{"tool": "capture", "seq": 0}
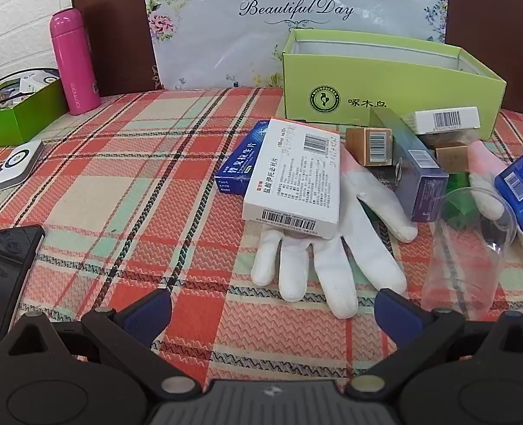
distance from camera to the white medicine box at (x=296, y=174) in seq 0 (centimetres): 23.8
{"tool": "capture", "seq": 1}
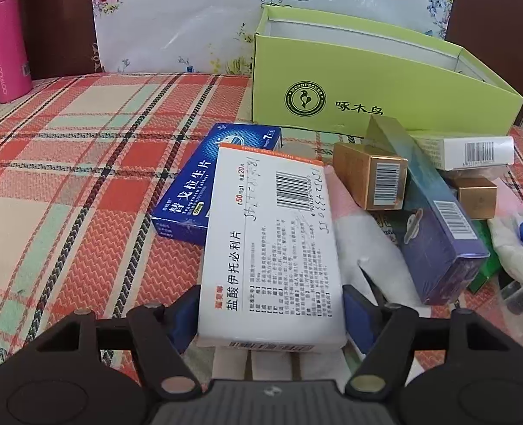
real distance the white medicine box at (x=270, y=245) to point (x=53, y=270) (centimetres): 14.0
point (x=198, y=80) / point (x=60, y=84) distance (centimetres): 20.8
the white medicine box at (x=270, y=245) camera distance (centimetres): 14.7
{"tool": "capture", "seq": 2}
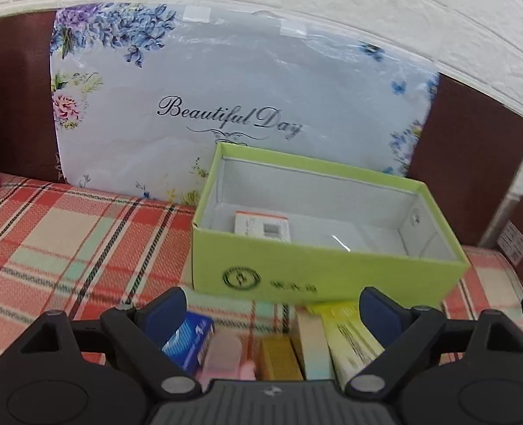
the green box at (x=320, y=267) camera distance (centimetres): 28.0
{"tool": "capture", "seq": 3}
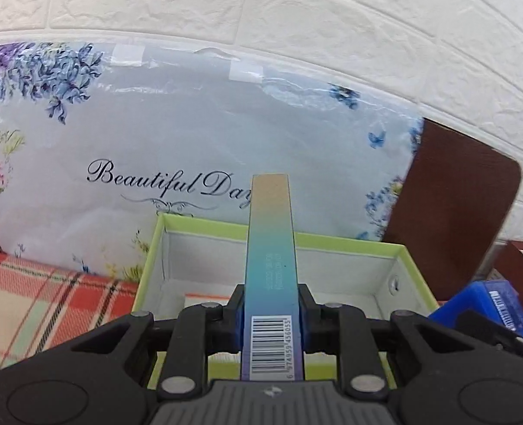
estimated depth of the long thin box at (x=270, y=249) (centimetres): 13.8
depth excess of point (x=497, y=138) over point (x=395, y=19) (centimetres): 7.5
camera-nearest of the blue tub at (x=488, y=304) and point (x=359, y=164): blue tub at (x=488, y=304)
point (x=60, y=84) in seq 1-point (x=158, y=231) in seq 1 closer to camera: point (x=158, y=231) in seq 1
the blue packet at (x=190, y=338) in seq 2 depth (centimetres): 24.7
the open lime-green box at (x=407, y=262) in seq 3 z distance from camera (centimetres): 34.1
